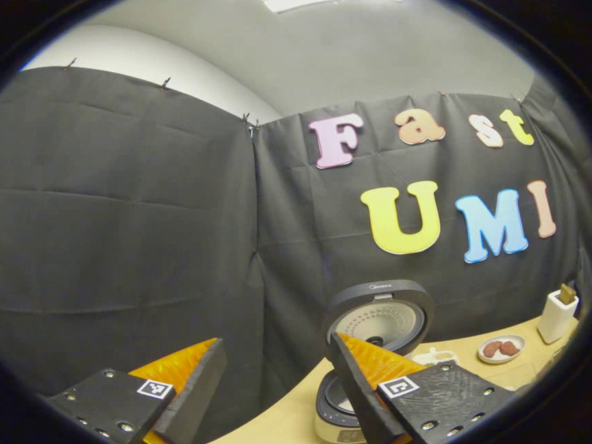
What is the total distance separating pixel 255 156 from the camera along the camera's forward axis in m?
1.23

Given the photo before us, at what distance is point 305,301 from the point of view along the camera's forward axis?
0.96 metres

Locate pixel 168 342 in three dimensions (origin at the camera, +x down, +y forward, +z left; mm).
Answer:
(463, 541, 421)

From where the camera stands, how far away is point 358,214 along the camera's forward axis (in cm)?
93.0

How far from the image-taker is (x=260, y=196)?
114.9cm

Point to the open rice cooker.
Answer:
[335,408]

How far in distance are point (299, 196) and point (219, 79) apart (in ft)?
6.21

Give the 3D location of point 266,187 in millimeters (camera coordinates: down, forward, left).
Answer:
(-211, 1149, 154)

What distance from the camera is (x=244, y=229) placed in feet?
3.44

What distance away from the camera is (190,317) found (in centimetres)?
65.6

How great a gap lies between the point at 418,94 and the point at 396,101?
6.62 inches

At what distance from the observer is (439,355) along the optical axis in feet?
1.69

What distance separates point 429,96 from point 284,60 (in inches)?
69.59

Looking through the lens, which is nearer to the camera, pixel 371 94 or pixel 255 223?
pixel 255 223

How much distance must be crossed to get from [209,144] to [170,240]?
583mm

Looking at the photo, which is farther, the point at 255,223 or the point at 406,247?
the point at 255,223

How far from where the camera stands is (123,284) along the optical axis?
1.579ft
